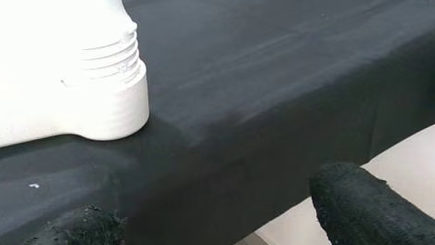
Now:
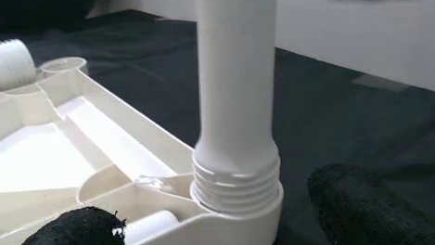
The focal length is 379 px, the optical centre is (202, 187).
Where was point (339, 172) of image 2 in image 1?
on the gripper
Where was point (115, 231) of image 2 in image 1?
on the gripper
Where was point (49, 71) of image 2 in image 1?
out of view
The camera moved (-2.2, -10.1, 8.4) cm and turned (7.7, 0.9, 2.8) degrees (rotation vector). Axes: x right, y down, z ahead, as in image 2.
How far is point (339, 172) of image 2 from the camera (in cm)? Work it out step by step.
Match in image 1: it moves with the camera, so can't triangulate
Depth by eye ~ 9.2 cm
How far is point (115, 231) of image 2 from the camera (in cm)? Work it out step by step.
Match in image 1: it moves with the camera, so can't triangulate
Depth by eye ~ 9.7 cm
